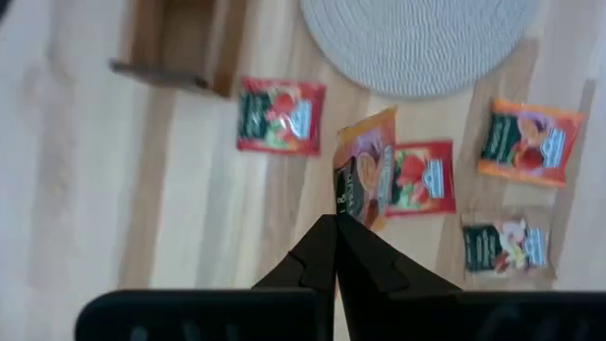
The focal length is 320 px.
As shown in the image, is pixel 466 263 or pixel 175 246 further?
pixel 175 246

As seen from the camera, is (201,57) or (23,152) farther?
(23,152)

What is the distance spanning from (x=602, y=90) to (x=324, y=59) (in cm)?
23.8

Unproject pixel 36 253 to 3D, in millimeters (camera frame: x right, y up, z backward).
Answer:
(-267, -83, -319)

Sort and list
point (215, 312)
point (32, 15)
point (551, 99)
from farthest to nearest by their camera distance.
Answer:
point (32, 15), point (551, 99), point (215, 312)

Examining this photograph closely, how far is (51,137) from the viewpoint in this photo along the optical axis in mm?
310

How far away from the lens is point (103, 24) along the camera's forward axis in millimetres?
298

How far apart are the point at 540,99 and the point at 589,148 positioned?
0.060 metres

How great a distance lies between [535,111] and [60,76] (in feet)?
1.423

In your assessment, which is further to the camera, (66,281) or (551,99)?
(66,281)

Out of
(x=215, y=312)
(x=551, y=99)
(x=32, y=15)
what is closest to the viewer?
(x=215, y=312)

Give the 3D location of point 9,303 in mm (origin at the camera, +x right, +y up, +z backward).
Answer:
(-299, -135, -325)

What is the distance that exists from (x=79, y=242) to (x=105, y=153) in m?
0.093

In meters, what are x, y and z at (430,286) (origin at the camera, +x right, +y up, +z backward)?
(0.024, -0.022, -0.059)

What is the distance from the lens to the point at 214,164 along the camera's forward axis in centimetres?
29.8

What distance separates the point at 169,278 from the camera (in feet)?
1.014

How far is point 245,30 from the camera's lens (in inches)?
11.32

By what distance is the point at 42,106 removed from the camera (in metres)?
0.308

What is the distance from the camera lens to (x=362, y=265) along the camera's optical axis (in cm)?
7.0

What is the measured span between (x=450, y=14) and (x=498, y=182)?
15.0cm

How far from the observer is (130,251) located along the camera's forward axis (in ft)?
1.019

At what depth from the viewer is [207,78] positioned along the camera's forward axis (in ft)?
0.811

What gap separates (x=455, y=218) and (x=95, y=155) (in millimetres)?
341
